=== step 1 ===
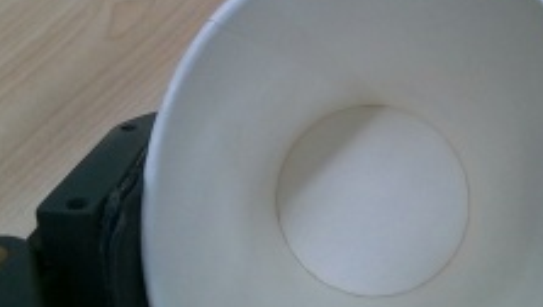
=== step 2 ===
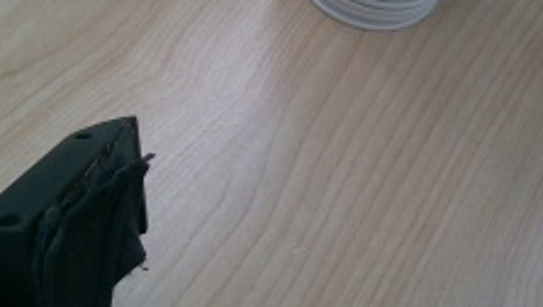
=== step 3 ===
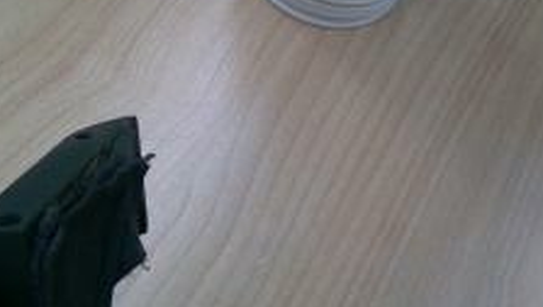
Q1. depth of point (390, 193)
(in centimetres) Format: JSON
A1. {"answer_cm": 19.9}

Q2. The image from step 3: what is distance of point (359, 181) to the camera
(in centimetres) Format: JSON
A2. {"answer_cm": 20.0}

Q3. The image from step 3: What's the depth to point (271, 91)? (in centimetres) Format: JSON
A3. {"answer_cm": 20.8}

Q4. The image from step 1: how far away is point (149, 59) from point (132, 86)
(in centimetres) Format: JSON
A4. {"answer_cm": 1.0}

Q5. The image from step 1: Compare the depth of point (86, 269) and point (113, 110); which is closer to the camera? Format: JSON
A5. {"answer": "point (86, 269)"}

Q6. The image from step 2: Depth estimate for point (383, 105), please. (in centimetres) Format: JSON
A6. {"answer_cm": 21.5}

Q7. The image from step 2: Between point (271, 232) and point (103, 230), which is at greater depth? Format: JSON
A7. {"answer": "point (271, 232)"}

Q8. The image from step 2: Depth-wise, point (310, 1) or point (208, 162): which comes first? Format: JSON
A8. {"answer": "point (208, 162)"}

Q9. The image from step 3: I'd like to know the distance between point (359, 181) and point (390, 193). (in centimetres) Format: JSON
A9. {"answer_cm": 1.3}

